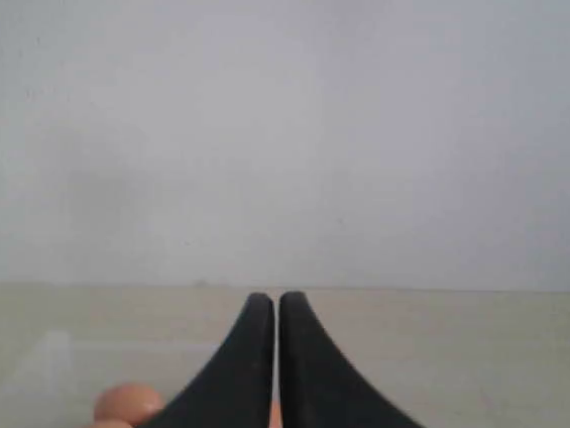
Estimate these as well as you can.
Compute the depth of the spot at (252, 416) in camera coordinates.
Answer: 7.1 cm
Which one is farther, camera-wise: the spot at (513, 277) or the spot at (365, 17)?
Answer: the spot at (513, 277)
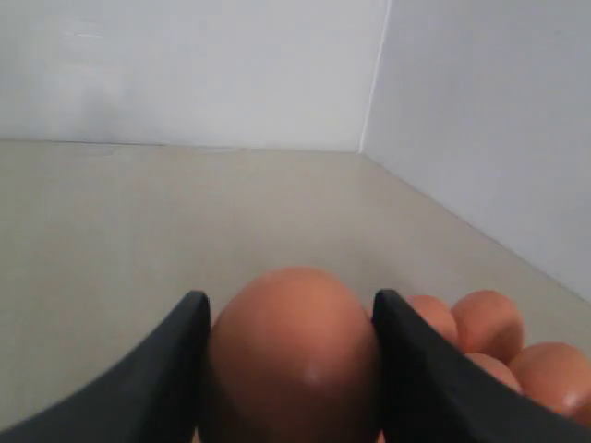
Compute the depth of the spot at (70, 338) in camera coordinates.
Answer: 28.5 cm
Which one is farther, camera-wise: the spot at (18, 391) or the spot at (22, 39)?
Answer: the spot at (22, 39)
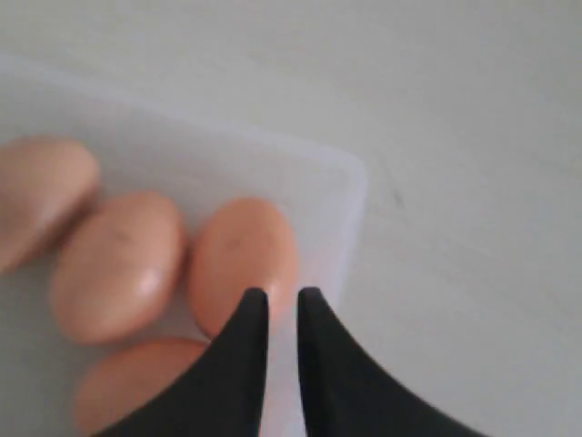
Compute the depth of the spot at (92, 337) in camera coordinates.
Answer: 13.9 cm
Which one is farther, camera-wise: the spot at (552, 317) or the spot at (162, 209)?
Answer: the spot at (552, 317)
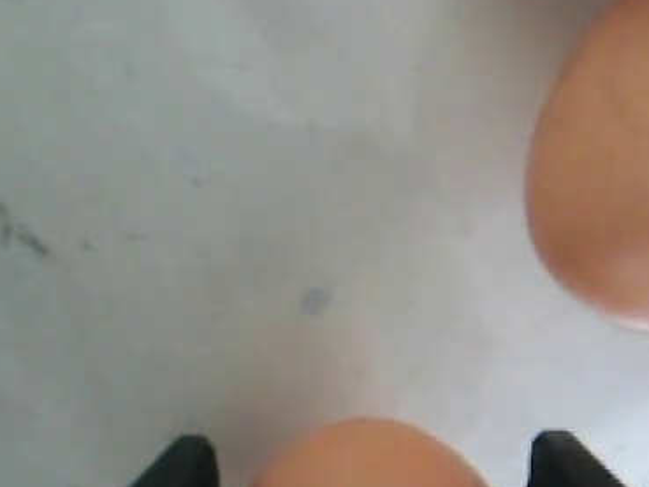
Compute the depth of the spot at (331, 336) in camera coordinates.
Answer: 12.6 cm
